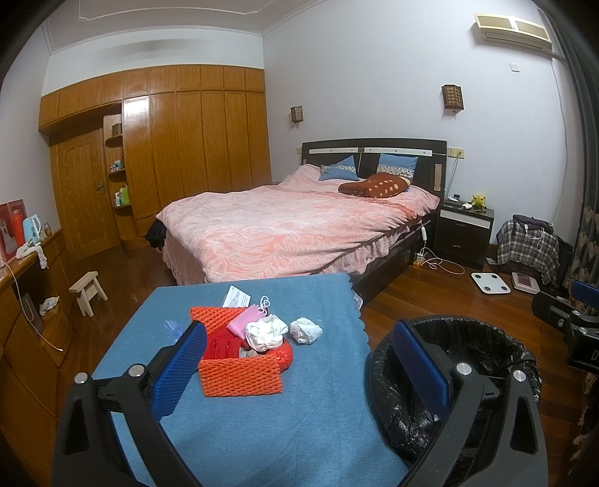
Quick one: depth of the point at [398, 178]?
1.76 m
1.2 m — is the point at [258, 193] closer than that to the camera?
No
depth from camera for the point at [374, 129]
2.13 m
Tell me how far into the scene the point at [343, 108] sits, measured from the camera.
2.30 m
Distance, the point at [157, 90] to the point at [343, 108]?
2.47 m
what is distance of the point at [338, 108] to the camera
2.34 m
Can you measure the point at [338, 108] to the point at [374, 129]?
0.57 m
